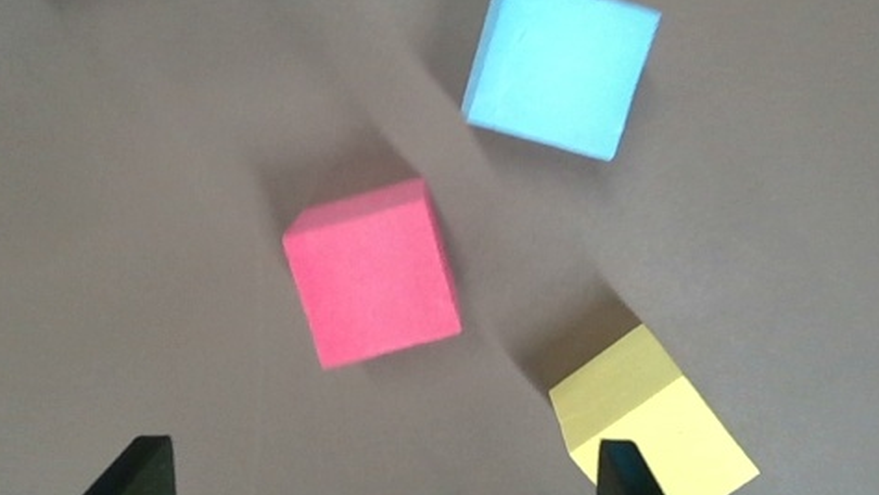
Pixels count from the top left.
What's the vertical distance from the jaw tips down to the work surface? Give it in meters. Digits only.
0.197
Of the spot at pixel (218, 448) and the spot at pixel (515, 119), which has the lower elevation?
spot at pixel (218, 448)
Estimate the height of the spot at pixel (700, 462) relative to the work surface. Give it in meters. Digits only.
0.064
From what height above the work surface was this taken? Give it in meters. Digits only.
0.345
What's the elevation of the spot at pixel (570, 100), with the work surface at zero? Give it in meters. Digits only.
0.060
